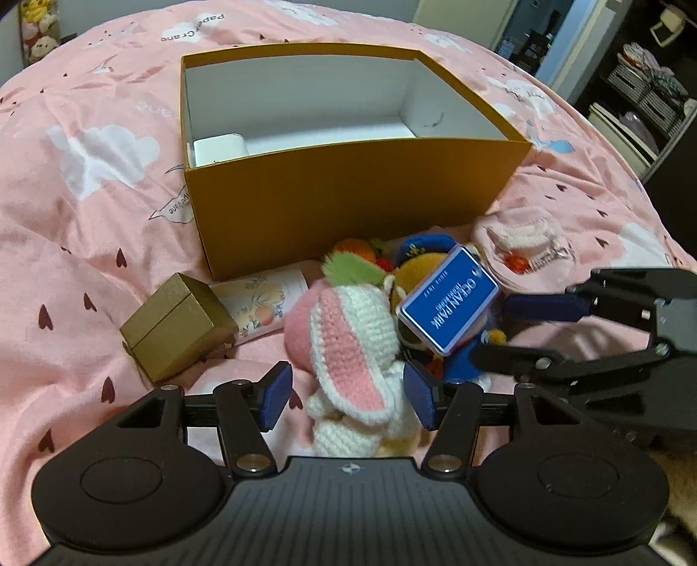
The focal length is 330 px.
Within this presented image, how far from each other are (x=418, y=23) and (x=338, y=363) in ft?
8.26

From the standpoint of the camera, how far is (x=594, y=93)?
4.634ft

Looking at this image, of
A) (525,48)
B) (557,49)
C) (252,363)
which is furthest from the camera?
(525,48)

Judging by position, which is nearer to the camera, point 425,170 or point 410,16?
point 425,170

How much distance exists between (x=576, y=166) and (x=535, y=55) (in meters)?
4.79

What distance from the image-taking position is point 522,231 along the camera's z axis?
0.848 ft

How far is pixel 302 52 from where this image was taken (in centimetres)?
29.5

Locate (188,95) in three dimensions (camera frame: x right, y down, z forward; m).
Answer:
(-0.179, -0.216, 0.281)

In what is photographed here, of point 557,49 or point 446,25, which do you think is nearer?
point 446,25

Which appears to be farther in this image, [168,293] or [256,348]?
[256,348]

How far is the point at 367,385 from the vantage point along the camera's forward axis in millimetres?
156

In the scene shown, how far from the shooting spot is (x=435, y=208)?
287 mm

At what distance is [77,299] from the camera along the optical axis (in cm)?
14.6

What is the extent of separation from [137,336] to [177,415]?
0.439 feet

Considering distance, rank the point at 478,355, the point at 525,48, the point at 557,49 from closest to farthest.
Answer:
the point at 478,355, the point at 557,49, the point at 525,48

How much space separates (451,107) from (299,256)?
26.3cm

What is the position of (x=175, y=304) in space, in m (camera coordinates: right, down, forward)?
(-0.106, 0.009, 0.178)

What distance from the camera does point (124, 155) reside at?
255 millimetres

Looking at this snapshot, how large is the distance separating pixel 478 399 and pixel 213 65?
1.227ft

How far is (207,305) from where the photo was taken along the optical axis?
0.637 feet

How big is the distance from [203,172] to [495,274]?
22.1 centimetres

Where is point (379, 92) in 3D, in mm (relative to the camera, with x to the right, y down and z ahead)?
(41, -270, 388)

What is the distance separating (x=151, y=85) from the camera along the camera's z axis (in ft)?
1.10
